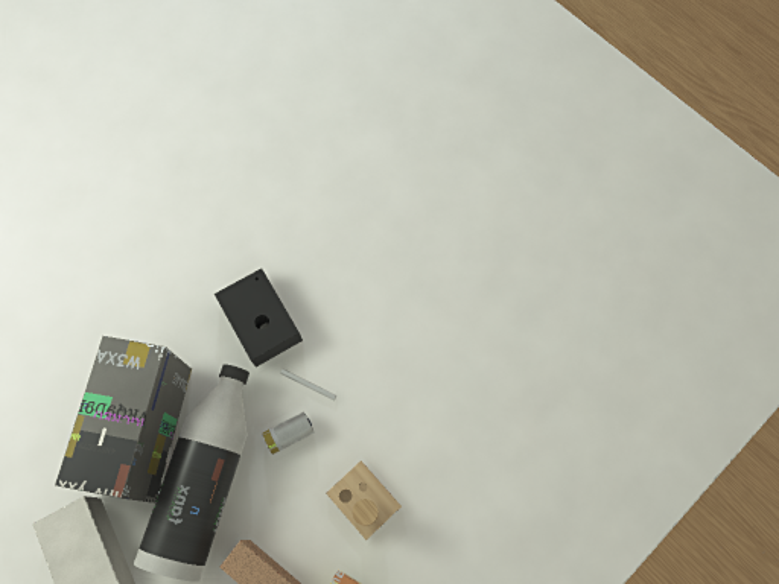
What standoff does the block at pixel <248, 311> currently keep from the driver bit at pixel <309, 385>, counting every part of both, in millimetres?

18

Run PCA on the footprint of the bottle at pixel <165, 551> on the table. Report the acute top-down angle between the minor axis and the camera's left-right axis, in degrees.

15

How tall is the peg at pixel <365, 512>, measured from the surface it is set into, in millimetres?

43

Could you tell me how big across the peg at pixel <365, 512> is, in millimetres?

25

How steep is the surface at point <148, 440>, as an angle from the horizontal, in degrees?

90

